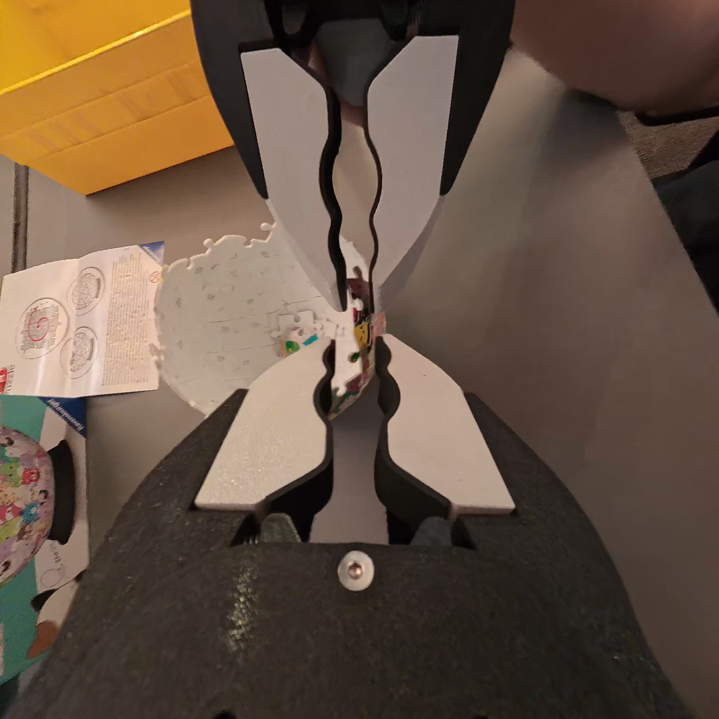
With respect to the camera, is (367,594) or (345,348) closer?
(367,594)

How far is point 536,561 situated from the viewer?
0.179 feet

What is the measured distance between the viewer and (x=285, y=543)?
0.179 ft

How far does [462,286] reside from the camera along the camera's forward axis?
0.761 ft

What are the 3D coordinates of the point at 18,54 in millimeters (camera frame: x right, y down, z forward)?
(-336, -301, 297)

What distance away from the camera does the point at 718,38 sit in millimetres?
187

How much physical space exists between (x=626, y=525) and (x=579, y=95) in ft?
1.037

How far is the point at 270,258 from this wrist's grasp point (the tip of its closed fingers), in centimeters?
9.5

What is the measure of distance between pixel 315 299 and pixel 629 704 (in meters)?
0.202

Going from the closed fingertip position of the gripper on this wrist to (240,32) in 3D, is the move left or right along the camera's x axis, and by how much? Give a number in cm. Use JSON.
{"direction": "left", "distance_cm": 3.5}

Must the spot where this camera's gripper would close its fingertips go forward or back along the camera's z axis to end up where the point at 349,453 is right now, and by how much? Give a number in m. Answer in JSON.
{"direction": "forward", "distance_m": 0.083}

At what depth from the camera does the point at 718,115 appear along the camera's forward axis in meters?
0.265

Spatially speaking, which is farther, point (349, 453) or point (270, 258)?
point (349, 453)

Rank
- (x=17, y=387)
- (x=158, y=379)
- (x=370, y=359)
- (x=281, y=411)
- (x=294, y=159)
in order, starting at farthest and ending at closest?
(x=17, y=387) > (x=158, y=379) > (x=370, y=359) > (x=294, y=159) > (x=281, y=411)

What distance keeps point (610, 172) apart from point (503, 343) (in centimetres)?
15.1

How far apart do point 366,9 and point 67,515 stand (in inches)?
14.67

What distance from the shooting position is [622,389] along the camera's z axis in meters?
0.198

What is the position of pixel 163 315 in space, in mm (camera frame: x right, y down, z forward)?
(-108, -24, 166)

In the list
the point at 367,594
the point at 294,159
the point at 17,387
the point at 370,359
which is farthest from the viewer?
the point at 17,387

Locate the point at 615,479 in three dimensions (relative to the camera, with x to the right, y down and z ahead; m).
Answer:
(0.162, 0.076, 0.191)

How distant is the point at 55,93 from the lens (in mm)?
227

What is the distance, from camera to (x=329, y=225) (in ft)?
0.383

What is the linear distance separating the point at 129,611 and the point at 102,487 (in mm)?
299

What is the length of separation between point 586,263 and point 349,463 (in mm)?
226

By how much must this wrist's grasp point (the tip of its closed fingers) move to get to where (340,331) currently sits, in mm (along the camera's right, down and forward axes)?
(-12, -10, 54)

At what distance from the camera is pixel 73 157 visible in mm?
282

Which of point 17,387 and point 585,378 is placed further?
point 17,387
